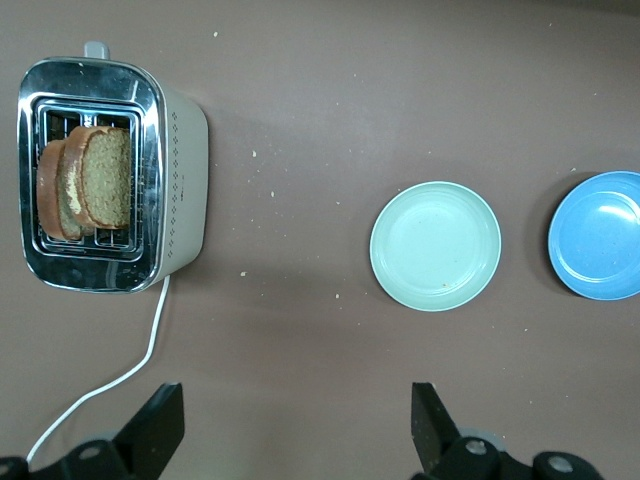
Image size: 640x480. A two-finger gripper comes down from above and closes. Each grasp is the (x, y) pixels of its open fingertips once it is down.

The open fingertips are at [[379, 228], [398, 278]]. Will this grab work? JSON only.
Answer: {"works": false, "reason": "too_narrow"}

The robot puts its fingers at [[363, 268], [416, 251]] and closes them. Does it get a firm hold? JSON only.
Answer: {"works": true}

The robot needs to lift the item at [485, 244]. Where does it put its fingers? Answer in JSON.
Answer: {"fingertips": [[364, 264], [415, 250]]}

